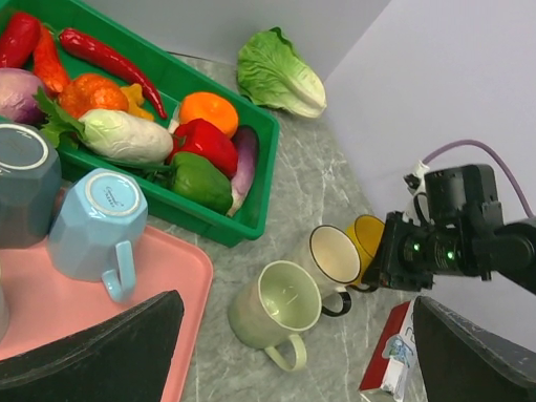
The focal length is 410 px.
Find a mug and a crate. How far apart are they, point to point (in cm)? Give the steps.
Mug: pixel (277, 307), depth: about 55.3 cm
Crate: pixel (172, 76), depth: about 60.0 cm
Difference across the image: about 36.9 cm
Depth difference = 60.0 - 55.3 = 4.7 cm
Total distance = sqrt(difference across the image^2 + depth difference^2) = sqrt(36.9^2 + 4.7^2) = 37.2 cm
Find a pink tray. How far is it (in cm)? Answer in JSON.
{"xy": [54, 307], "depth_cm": 40.5}
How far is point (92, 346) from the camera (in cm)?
9.3
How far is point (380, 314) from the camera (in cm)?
68.8
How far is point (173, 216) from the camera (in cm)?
51.5
